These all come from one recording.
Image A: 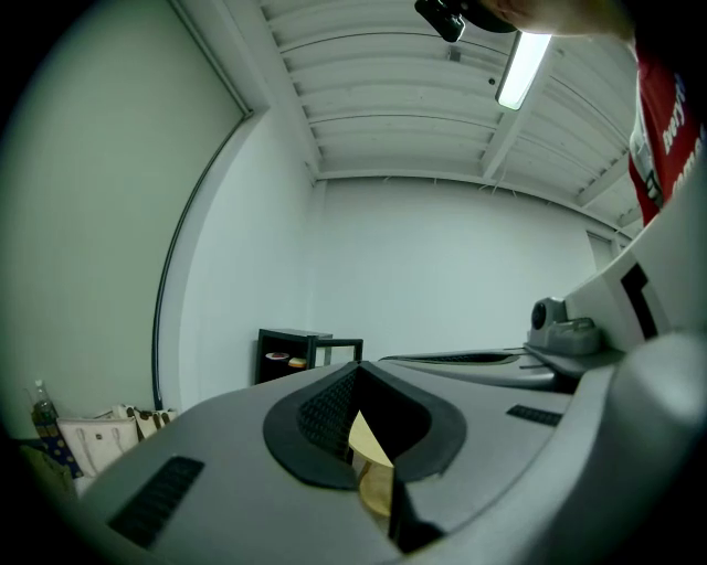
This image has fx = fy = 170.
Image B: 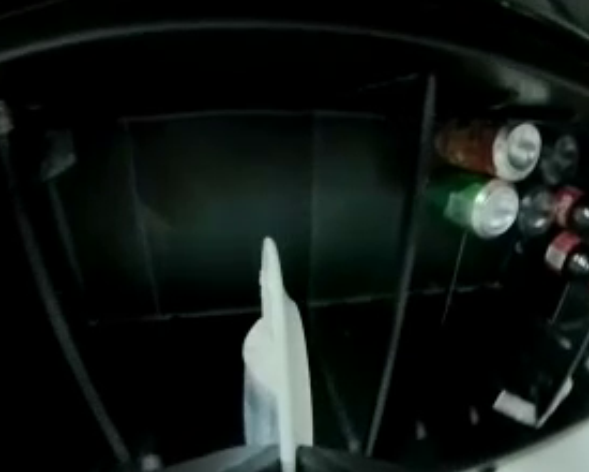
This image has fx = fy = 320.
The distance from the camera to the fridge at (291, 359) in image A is 36.4 inches.
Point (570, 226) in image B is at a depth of 14.8 inches.
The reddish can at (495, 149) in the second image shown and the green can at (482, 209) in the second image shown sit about 2.4 inches from each other.
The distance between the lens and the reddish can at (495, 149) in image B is 10.9 inches.
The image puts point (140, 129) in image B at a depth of 12.5 inches.
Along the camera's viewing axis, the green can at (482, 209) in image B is 12.0 inches out.
